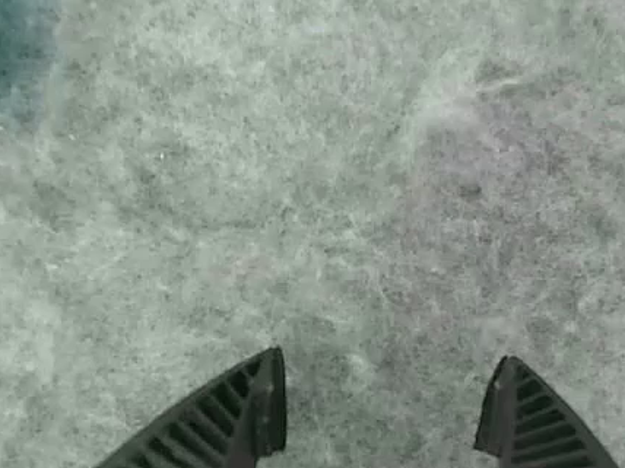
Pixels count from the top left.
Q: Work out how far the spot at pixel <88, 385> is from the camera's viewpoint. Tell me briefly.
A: It's about 5.2 inches away.
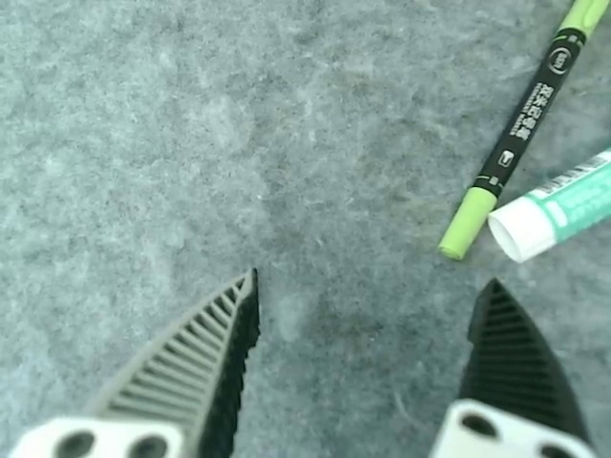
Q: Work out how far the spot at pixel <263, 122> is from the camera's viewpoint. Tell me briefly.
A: It's about 6.0 inches away.
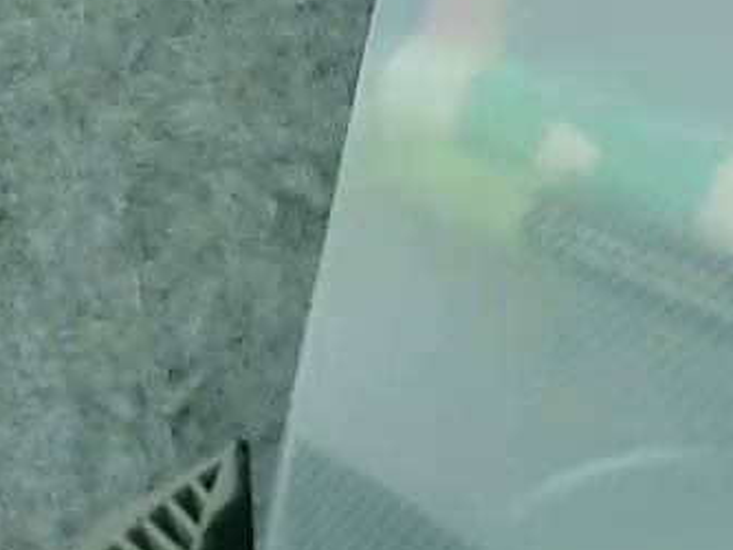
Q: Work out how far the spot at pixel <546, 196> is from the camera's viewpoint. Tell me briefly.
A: It's about 6.9 inches away.
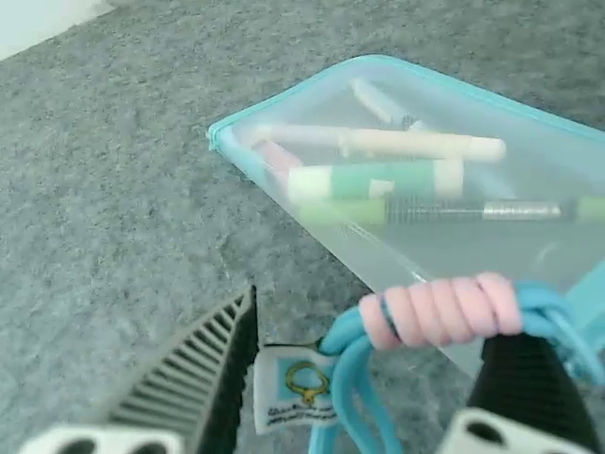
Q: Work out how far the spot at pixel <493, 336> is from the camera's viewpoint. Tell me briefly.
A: It's about 3.9 inches away.
